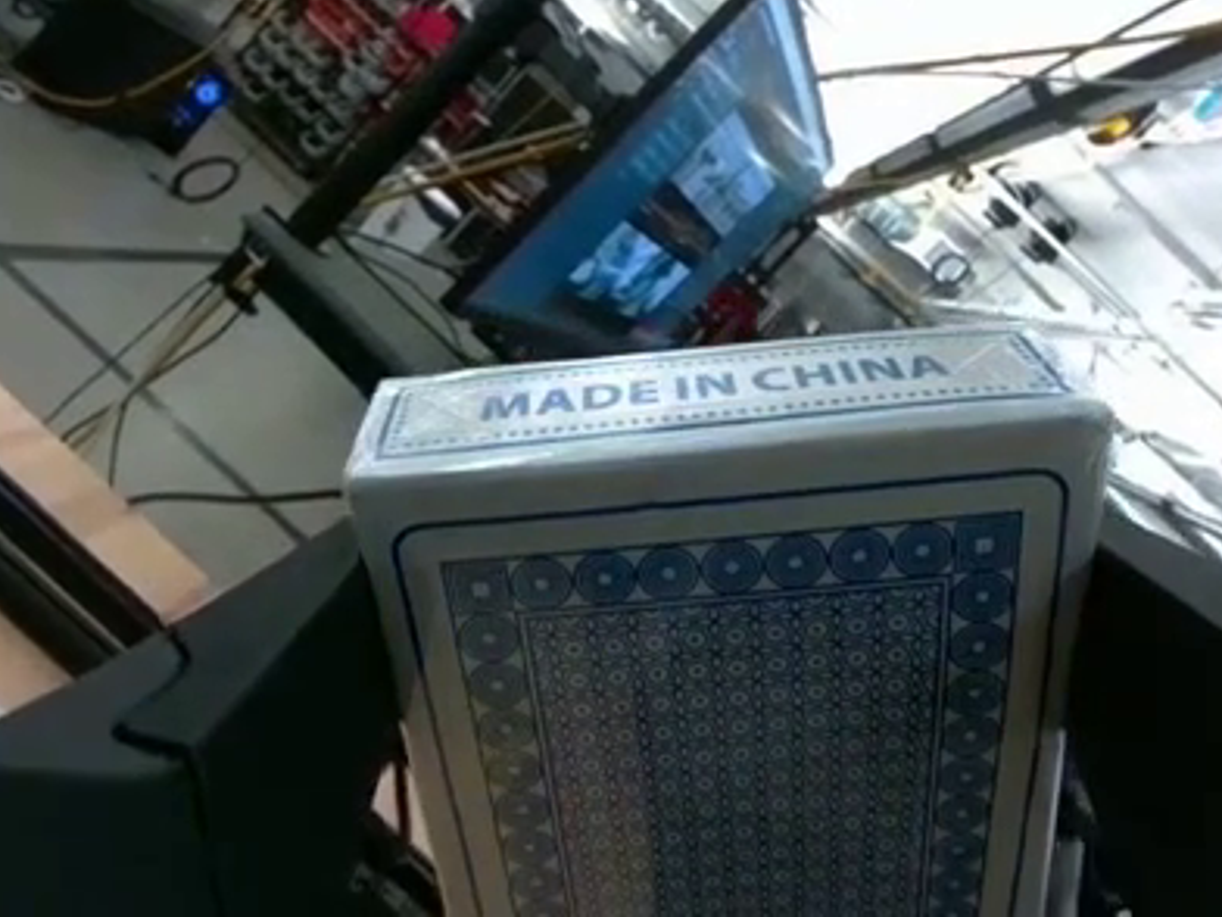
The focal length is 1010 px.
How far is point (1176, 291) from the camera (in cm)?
398.4
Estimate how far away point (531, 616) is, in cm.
8.8
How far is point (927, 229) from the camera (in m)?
4.379
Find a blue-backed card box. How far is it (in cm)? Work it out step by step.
Pixel: (727, 553)
Edges: (388, 623), (1073, 623)
Span in pixels = 1073 - 388 = 685 px
Physical span: about 6.1 cm
Depth = focal length * physical span / span in pixels = 1010 * 6.1 / 685 = 9.0 cm
